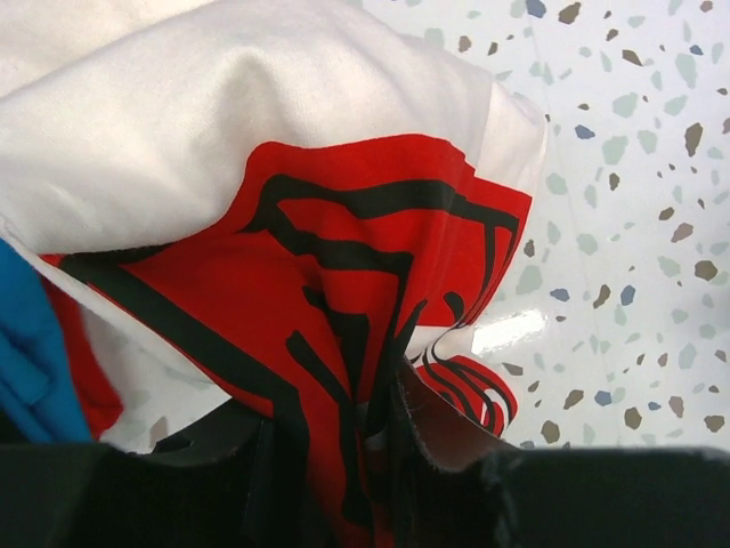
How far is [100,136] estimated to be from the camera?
10.4 cm

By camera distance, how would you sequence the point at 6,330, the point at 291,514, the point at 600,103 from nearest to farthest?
1. the point at 291,514
2. the point at 6,330
3. the point at 600,103

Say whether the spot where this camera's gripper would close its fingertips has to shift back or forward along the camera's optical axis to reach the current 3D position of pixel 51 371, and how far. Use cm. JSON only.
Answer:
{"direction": "forward", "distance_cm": 7.8}

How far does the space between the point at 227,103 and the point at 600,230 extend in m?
0.301

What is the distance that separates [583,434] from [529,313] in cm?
10.9

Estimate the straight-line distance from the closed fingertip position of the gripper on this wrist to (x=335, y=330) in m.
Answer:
0.034

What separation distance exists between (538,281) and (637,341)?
0.099 metres

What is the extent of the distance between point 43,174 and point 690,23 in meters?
0.414

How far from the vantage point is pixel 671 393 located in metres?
0.353

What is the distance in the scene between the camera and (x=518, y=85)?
1.006ft

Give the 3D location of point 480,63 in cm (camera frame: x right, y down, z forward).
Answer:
(7.4, -14.6, 30.1)

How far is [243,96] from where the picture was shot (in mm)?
108

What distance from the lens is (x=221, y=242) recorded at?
0.377 feet

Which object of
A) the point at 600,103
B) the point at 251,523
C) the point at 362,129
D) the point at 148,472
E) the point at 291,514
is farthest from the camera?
the point at 600,103

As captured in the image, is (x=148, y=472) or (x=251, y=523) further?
(x=251, y=523)

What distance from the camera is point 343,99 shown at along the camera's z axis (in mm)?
112

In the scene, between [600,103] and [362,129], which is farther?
[600,103]

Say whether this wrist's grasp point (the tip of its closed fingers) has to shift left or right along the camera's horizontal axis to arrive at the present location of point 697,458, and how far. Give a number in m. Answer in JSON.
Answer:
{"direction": "right", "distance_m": 0.032}

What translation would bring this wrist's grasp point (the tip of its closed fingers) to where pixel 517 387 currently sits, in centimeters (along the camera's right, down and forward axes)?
(11.5, 5.7, 17.9)

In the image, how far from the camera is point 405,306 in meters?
0.118

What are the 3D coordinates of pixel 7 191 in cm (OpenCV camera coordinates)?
(-8.1, -1.9, 9.8)

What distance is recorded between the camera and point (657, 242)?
0.337 m

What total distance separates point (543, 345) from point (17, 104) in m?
0.322

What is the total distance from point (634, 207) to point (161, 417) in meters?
0.367

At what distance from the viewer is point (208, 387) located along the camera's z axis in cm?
29.2

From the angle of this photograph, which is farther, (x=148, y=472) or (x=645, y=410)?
(x=645, y=410)

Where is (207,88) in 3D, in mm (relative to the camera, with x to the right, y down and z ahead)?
(-40, -46, 107)
